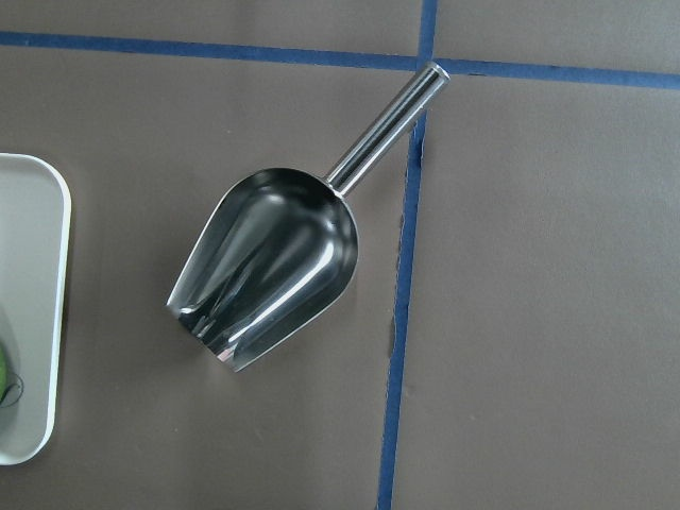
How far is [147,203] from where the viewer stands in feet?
1.203

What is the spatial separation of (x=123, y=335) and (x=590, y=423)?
351mm

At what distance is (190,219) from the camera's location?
0.366 meters

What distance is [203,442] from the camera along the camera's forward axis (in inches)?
14.55

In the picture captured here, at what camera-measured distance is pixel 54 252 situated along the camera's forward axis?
36.5 cm

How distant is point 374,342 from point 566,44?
255 millimetres

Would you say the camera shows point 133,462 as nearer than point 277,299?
No

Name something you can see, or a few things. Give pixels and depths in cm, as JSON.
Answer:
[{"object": "metal scoop", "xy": [271, 260], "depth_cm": 33.2}]

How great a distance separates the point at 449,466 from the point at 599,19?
13.41 inches

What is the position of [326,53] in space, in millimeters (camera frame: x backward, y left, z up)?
(-357, 10, 146)

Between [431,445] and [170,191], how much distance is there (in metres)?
0.270

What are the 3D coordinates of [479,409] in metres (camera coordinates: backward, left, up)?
(-0.359, -0.102, -0.114)

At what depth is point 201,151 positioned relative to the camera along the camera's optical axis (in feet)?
1.193

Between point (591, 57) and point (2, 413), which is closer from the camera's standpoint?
point (591, 57)

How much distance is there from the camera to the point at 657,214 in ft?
1.146

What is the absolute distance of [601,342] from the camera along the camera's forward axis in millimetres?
353

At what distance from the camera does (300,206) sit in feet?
1.068
